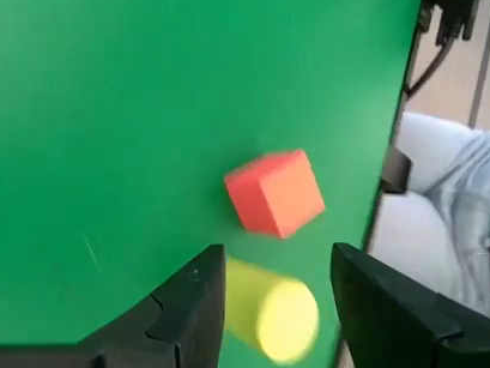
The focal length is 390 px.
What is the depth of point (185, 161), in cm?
18.2
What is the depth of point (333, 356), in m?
0.246
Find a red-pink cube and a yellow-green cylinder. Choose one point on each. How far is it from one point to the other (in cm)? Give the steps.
Red-pink cube: pixel (274, 193), depth ≈ 17.2 cm
Yellow-green cylinder: pixel (268, 314), depth ≈ 13.6 cm
Gap across the image ≈ 4.3 cm
Depth gap = 17.2 - 13.6 = 3.6 cm
Straight-line distance = √(gap across the image² + depth gap²) = √(4.3² + 3.6²) = 5.6 cm
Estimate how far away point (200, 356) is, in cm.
7.0
